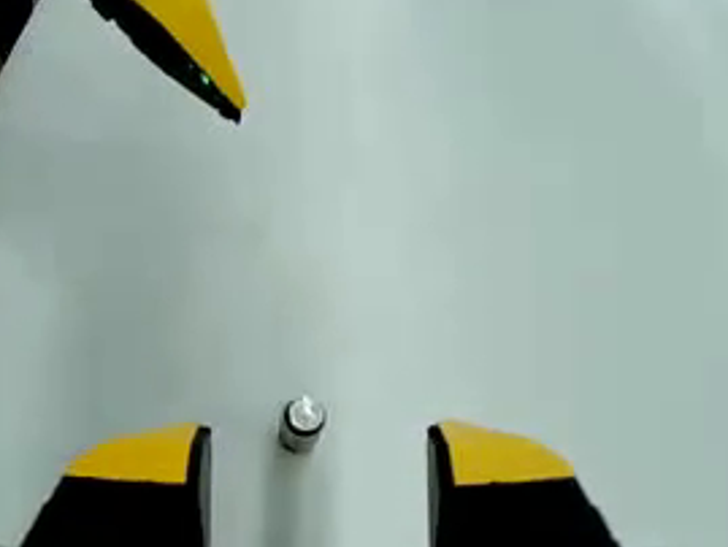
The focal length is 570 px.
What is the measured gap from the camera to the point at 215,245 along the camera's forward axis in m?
0.271

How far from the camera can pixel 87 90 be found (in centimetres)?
29.6

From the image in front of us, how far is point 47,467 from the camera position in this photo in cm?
21.5

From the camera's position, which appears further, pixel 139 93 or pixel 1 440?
pixel 139 93

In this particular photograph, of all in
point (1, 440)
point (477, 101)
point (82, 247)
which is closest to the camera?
point (1, 440)

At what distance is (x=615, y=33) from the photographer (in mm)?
389

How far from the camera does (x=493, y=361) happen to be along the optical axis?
27.0cm

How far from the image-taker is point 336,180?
297 mm

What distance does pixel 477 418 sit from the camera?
0.257m

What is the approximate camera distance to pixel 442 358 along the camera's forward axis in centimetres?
26.7

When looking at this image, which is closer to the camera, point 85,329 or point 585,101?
point 85,329

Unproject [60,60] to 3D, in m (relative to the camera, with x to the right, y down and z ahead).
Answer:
(-0.190, -0.127, 0.302)

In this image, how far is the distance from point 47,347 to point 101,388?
0.034m

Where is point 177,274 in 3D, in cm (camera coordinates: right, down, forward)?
(-8.8, 0.2, 26.2)

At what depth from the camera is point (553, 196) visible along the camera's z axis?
0.314 m

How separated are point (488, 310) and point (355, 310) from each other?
0.066m

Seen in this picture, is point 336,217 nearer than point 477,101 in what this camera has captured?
Yes

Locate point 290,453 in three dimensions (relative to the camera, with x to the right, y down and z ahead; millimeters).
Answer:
(-30, 79, 239)

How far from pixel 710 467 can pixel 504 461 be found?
243 millimetres

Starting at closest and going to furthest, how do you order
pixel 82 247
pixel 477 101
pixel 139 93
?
pixel 82 247 → pixel 139 93 → pixel 477 101

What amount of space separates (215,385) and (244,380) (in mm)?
13

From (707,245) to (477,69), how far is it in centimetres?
19.0

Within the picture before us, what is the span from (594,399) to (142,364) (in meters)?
0.216
